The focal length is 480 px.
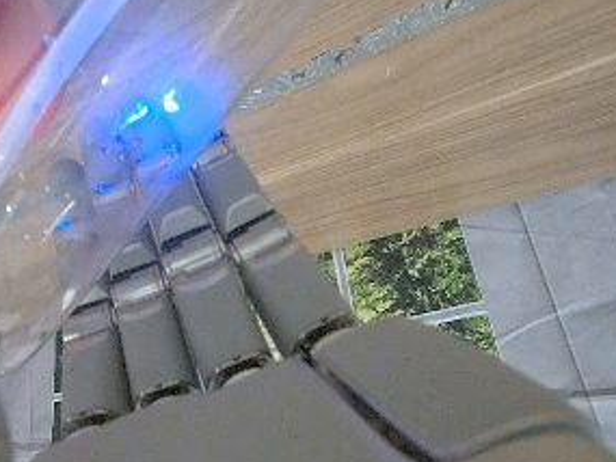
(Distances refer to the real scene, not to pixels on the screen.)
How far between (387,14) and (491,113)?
134mm

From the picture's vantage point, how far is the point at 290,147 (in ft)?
1.305

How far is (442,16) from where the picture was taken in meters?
0.320

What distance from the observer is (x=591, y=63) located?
385 millimetres

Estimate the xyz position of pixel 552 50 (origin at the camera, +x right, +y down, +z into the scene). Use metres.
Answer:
(0.136, -0.097, 0.367)

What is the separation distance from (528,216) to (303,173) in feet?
0.730

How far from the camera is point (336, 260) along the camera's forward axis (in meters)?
0.577

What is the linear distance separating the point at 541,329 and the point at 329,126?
25.7 cm

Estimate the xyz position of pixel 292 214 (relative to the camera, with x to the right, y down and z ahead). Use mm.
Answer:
(-19, -14, 493)

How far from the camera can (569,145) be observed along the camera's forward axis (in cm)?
46.9

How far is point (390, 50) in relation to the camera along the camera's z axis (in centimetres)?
33.2

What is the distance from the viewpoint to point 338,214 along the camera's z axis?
508 mm

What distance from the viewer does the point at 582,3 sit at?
337mm

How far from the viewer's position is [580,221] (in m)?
0.522

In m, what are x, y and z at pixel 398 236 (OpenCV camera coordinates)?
(0.085, 0.007, 0.565)
